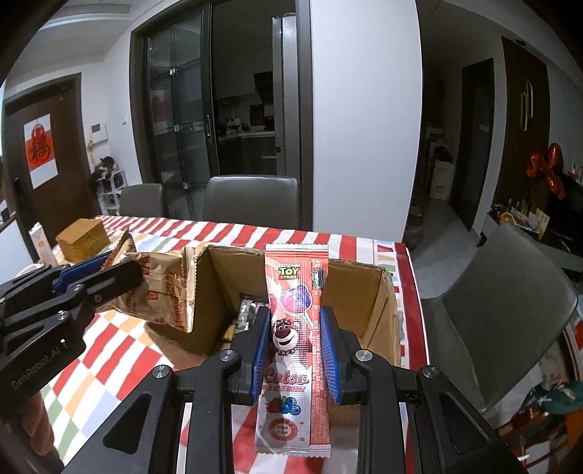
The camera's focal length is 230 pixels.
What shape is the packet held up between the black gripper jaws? It is a long, narrow rectangle.
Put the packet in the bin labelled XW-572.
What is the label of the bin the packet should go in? XW-572
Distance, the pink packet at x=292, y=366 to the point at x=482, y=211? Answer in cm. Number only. 266.6
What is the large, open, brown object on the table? It is a cardboard box.
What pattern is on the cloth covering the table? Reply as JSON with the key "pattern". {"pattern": "striped"}
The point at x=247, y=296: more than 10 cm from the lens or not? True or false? True.
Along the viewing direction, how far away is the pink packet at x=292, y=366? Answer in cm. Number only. 9.9
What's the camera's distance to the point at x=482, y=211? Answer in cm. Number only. 177.6
